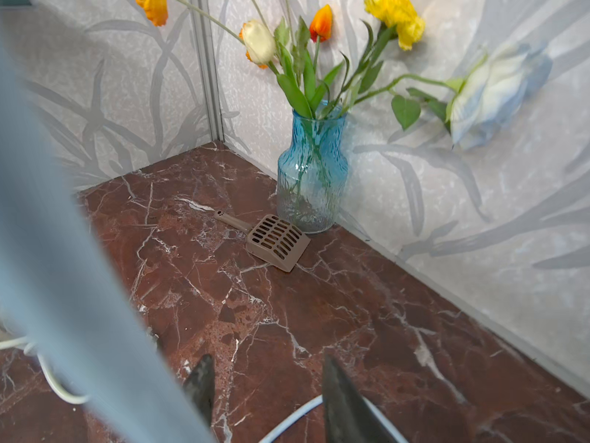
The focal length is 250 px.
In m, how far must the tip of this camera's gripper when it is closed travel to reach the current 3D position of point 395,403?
0.283

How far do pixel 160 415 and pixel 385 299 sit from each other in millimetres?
381

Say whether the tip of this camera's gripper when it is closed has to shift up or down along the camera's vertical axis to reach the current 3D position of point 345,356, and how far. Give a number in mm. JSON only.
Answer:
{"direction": "down", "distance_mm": 113}

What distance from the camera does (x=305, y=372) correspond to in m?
0.313

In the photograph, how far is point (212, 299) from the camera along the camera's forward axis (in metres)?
0.368

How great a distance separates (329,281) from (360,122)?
9.85 inches

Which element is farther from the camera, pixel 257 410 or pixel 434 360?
pixel 434 360

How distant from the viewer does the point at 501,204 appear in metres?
0.346

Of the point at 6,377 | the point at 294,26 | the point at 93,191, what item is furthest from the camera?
the point at 93,191

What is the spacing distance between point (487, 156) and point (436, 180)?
63 millimetres

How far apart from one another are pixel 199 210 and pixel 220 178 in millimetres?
111

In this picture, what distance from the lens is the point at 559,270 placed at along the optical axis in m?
0.334

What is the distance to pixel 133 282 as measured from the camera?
0.374m

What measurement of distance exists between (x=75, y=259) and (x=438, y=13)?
404mm

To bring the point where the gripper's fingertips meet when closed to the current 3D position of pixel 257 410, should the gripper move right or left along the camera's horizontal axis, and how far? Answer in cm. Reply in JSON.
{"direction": "left", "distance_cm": 3.4}

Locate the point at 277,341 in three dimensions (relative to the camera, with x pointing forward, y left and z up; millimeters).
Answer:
(335, 25, -151)

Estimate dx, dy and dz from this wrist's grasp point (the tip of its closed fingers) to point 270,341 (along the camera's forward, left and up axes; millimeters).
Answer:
(240, 24, -100)

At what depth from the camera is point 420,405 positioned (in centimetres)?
30.4

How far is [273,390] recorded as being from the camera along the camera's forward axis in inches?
11.63

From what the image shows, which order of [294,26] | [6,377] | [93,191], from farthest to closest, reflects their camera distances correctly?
[93,191]
[294,26]
[6,377]

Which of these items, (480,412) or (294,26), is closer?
(480,412)

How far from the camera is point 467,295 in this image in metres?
0.423

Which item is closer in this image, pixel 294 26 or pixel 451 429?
pixel 451 429

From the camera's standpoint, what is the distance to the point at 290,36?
1.183 feet

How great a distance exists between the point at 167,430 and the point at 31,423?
1.182 feet

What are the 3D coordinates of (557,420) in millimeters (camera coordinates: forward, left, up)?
(312, -288, -206)

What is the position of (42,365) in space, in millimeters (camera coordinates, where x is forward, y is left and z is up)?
(280, 324, -172)
